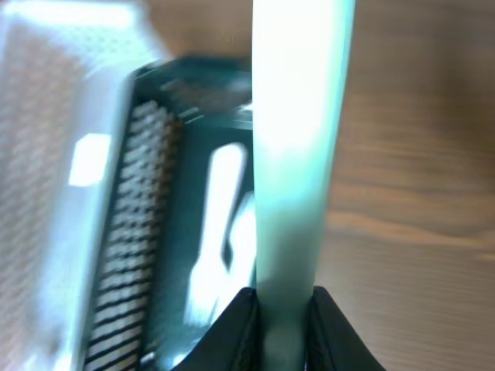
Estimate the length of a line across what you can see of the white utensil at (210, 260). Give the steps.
Real span ~ 16.5 cm
Edges: (200, 325), (231, 143)
Span in the image = sqrt((231 - 200)**2 + (325 - 143)**2) = 185 px
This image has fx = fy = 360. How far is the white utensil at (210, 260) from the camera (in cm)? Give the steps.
Distance = focal length * real span / span in the image = 360 * 16.5 / 185 = 32.1 cm
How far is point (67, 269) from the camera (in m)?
0.346
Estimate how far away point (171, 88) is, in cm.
28.1
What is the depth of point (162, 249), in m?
0.325
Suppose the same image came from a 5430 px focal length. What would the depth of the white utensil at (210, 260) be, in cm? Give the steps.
Distance = focal length * real span / span in the image = 5430 * 16.5 / 185 = 484.3 cm
